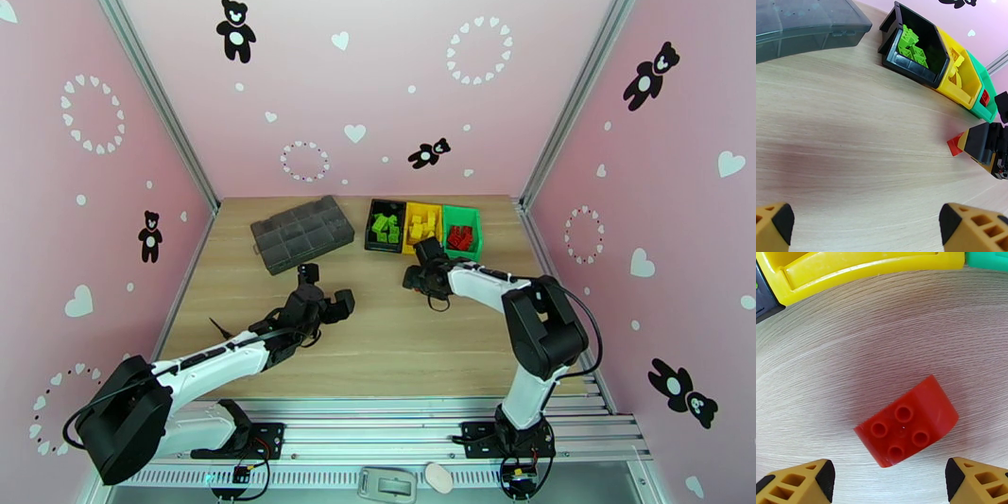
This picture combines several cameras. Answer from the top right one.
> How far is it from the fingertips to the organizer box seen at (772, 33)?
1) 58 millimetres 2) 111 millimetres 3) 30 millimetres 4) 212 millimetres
4
